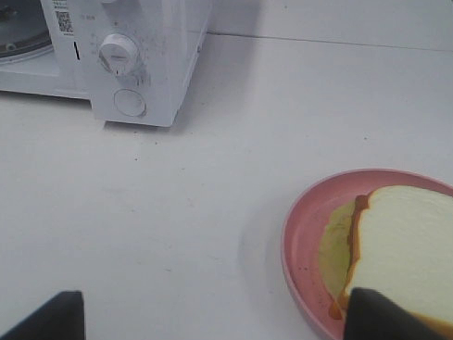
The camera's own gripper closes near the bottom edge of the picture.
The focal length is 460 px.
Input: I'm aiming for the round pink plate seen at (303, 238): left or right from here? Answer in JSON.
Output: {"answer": "right"}
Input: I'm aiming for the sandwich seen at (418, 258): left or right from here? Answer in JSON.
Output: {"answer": "right"}
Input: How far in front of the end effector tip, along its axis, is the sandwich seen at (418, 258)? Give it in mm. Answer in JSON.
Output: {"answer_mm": 220}
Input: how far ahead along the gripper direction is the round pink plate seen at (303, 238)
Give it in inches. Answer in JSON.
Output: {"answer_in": 11.2}
